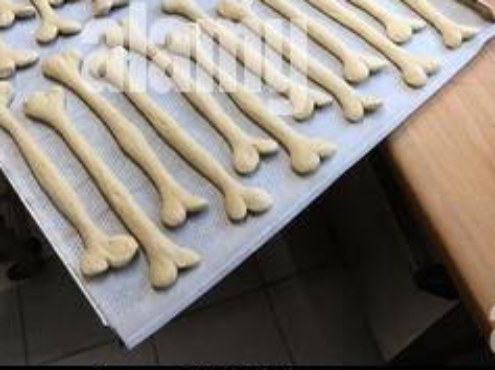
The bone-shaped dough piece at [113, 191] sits 0.801 m from the camera.
